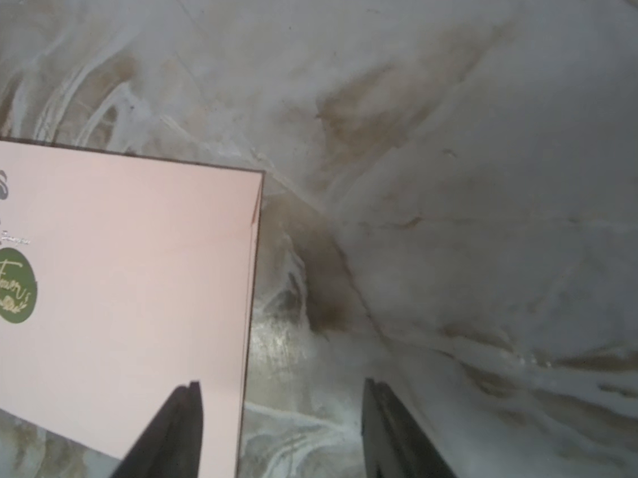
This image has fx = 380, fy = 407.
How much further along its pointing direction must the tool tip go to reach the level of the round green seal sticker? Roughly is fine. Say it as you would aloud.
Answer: Six centimetres
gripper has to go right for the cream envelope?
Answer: No
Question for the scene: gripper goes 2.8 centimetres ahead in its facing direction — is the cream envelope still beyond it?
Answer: Yes
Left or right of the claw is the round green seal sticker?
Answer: Left
